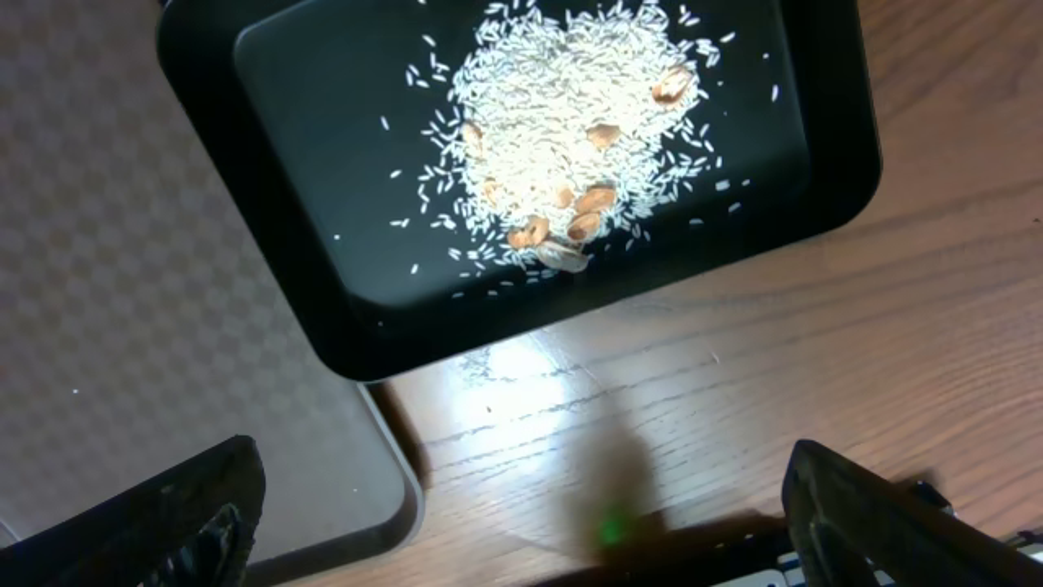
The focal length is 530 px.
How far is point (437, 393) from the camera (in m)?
0.312
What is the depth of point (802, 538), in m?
0.083
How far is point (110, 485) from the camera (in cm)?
33.9
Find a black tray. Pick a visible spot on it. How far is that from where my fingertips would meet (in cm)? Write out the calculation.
Where the fingertips would meet: at (515, 485), depth ≈ 9.5 cm
Black tray: at (294, 98), depth ≈ 25.7 cm
Ahead = object depth − fingertip depth = 25.7 − 9.5 = 16.2 cm
Right of the fingertips ≈ -10.8 cm
Down from the fingertips ≈ -12.9 cm
Distance = √(ahead² + right² + down²) = √(16.2² + (-10.8)² + (-12.9)²) = 23.4 cm
